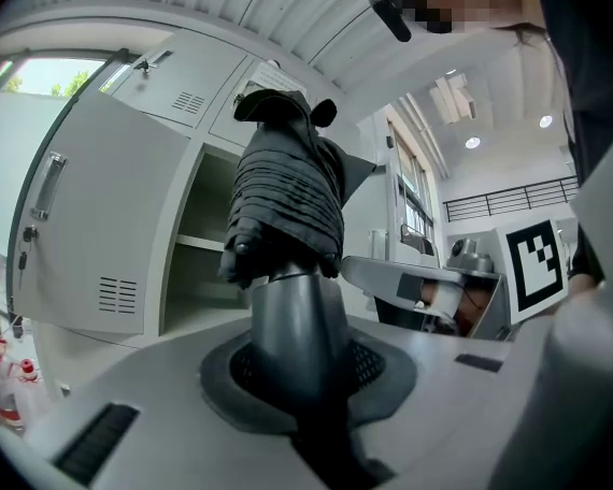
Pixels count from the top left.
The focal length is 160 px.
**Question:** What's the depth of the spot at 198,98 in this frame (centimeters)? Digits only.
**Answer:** 27

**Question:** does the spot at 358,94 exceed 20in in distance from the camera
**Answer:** Yes

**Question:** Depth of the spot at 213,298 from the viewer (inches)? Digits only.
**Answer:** 24

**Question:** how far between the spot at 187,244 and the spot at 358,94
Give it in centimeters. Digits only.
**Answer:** 175

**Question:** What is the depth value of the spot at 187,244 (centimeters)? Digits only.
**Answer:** 31

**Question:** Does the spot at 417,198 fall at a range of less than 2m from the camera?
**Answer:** No

